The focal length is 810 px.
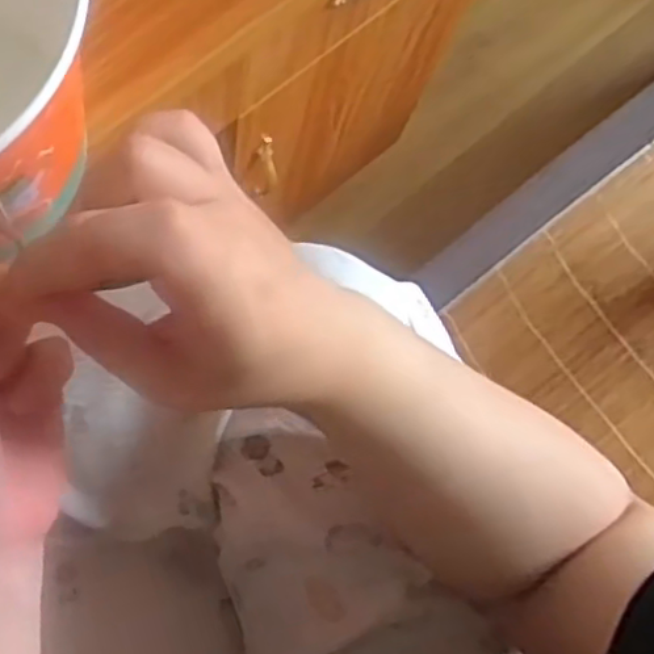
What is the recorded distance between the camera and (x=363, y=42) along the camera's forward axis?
2.172ft

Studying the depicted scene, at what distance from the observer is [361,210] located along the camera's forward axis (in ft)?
4.742

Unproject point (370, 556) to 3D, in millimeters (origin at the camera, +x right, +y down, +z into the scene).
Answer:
(19, 124, 466)

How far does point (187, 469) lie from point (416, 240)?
40.15 inches

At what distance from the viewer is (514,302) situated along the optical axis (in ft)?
2.530

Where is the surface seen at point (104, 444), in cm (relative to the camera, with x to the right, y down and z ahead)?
(-13.7, 7.1, 48.0)

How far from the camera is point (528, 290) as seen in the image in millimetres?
772

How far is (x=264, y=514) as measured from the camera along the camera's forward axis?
0.459m

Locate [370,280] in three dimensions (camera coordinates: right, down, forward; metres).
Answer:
(0.021, -0.028, 0.488)

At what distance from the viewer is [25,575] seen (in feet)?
1.039

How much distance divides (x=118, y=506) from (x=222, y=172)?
0.920ft

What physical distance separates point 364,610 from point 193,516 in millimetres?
113

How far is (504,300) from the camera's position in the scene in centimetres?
76.9

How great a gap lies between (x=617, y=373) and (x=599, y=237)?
0.400ft

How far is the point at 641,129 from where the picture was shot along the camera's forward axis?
0.805 metres

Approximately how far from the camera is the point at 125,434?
1.577ft

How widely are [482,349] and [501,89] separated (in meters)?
0.701
